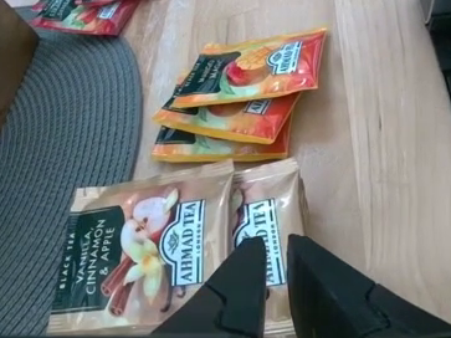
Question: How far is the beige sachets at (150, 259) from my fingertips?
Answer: 5.4 centimeters

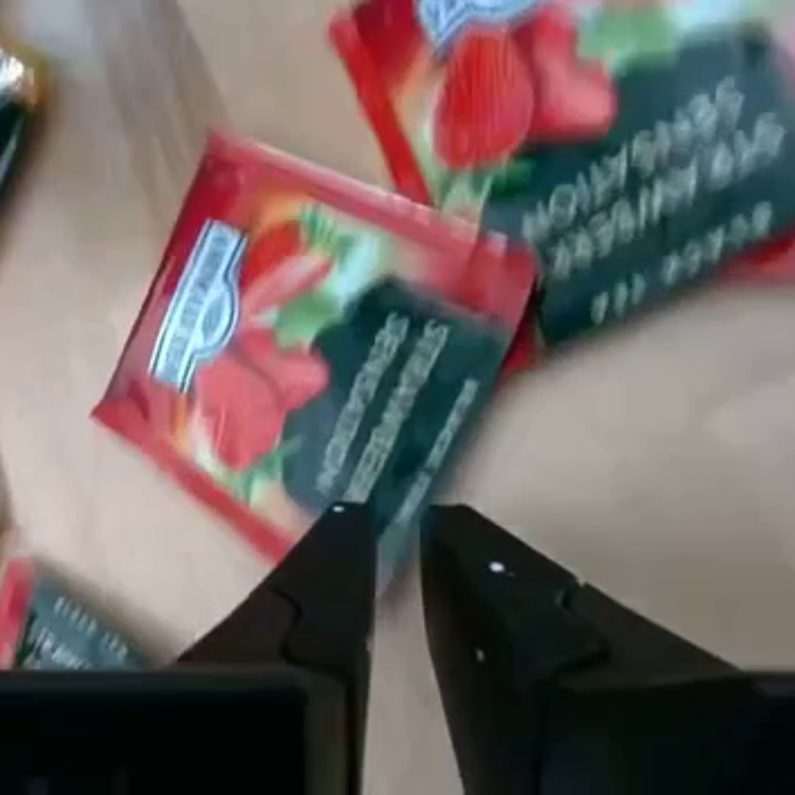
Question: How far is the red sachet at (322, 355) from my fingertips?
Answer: 3.6 centimeters

